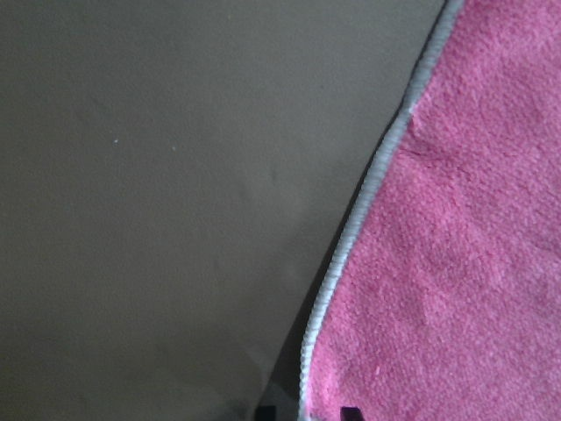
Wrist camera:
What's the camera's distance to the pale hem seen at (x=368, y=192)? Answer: ~0.162 m.
